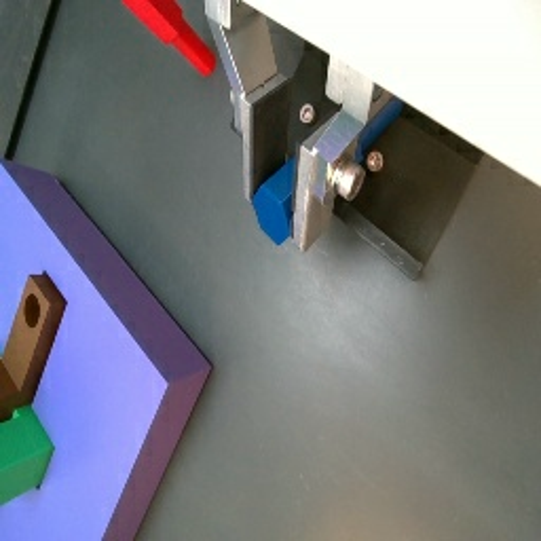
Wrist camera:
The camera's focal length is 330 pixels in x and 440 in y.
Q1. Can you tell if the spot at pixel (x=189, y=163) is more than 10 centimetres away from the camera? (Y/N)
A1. Y

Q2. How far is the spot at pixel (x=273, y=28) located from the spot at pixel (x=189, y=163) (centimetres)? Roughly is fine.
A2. 10 centimetres

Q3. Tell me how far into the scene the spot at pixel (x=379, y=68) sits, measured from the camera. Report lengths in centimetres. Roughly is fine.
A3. 7 centimetres

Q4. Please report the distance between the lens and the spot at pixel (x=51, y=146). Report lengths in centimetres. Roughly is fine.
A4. 34 centimetres

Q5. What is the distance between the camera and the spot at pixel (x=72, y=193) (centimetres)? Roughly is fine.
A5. 32 centimetres

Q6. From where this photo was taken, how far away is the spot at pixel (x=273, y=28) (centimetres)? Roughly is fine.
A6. 24 centimetres

